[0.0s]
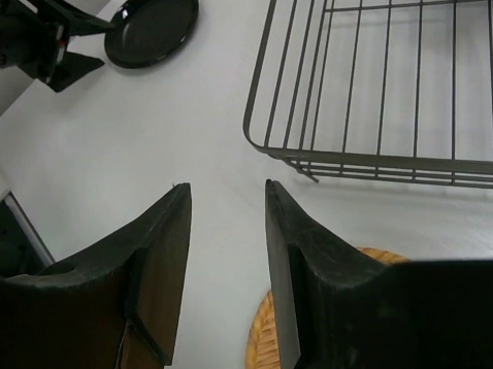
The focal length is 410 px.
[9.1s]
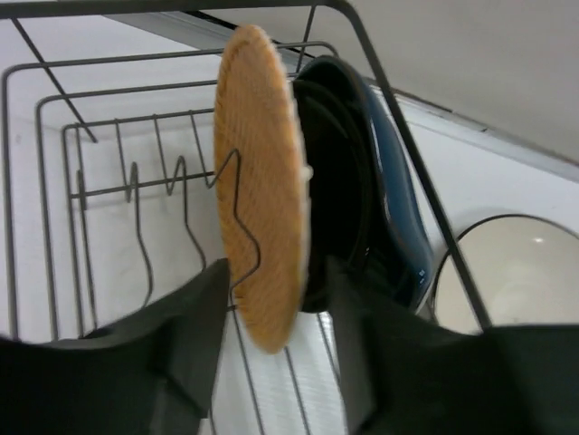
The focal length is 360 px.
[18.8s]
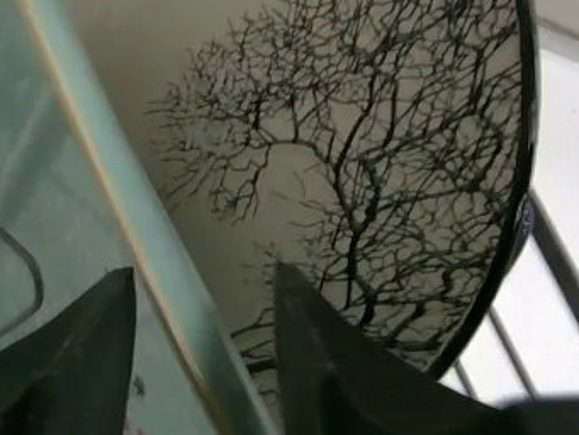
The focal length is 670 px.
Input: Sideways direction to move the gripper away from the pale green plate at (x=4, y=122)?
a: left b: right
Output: b: right
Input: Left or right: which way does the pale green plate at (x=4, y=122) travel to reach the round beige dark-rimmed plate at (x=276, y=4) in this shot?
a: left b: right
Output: b: right
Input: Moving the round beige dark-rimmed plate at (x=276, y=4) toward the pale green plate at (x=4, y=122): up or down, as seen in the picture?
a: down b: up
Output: a: down
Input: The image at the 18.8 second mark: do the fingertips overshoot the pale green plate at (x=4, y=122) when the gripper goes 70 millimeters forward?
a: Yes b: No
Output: a: Yes
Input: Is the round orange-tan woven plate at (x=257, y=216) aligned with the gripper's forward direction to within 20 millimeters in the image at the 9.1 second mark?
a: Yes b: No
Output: b: No
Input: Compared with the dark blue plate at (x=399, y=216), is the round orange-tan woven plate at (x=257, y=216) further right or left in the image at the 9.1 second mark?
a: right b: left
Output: b: left
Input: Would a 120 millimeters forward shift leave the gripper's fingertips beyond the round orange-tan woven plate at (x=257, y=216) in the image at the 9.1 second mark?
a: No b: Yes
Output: b: Yes
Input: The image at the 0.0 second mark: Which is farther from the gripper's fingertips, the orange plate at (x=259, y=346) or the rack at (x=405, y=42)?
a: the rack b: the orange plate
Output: a: the rack
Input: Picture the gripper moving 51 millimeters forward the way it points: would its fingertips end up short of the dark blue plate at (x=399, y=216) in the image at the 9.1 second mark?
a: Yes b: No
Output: b: No
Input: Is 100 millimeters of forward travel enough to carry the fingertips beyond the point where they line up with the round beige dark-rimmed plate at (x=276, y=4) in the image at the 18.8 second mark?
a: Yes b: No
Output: a: Yes
